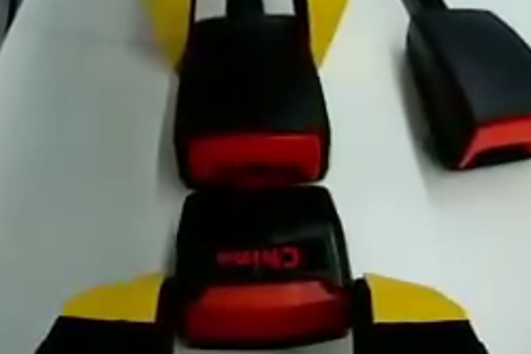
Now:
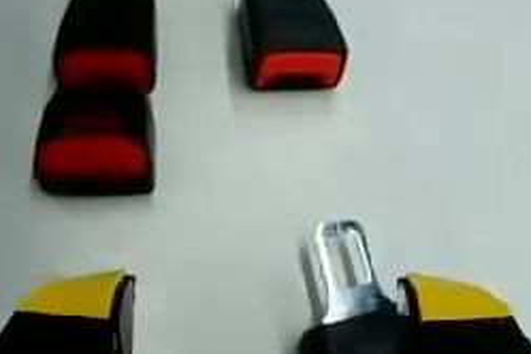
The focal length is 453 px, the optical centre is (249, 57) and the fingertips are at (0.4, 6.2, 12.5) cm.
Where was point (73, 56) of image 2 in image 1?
[205, 142]
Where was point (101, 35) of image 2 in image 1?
[238, 108]
